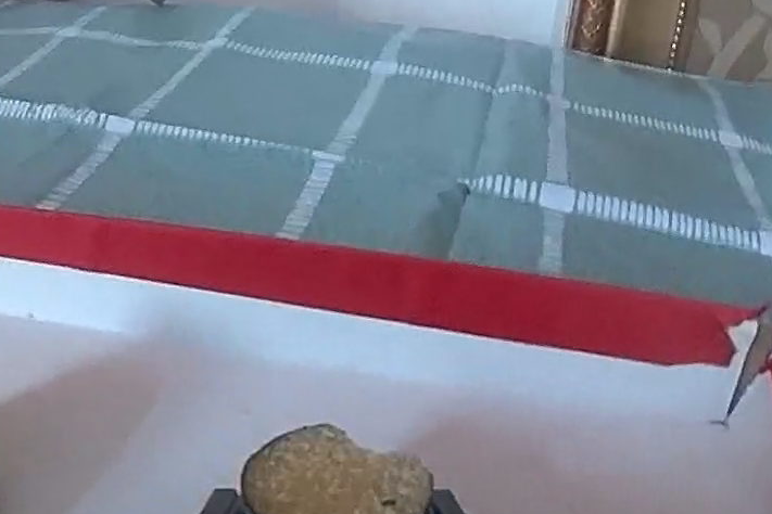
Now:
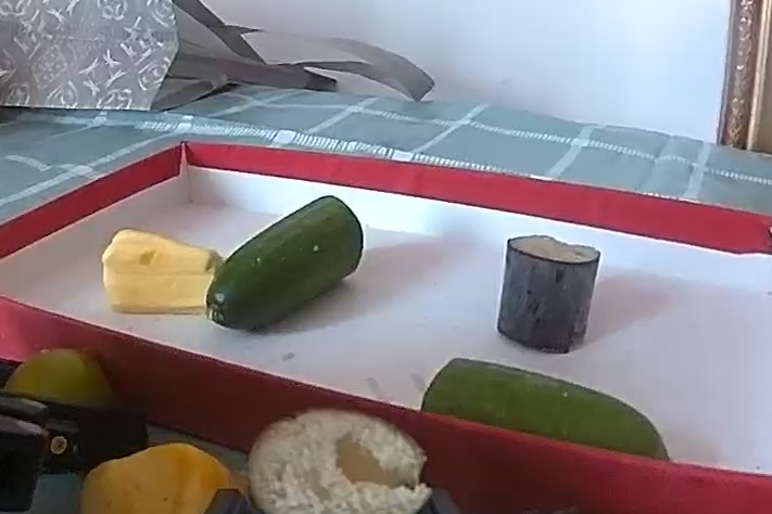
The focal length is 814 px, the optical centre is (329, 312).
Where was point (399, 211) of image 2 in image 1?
[77, 296]
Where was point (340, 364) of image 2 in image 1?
out of view
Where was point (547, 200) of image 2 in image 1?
[338, 273]
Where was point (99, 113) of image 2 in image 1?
out of view
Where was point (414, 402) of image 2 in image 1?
out of view
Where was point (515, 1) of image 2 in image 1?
out of view
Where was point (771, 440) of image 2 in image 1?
out of view
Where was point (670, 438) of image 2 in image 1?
out of view
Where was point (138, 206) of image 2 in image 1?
out of view
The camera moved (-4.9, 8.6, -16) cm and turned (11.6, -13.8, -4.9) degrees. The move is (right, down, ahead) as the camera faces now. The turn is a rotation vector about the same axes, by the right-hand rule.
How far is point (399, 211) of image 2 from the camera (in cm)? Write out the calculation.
Same point in image 1: (77, 296)
Lens distortion: too large to triangulate
Depth by eye ≈ 38.9 cm
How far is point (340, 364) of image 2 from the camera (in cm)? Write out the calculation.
Same point in image 1: out of view, so can't triangulate
Depth by eye ≈ 28.5 cm
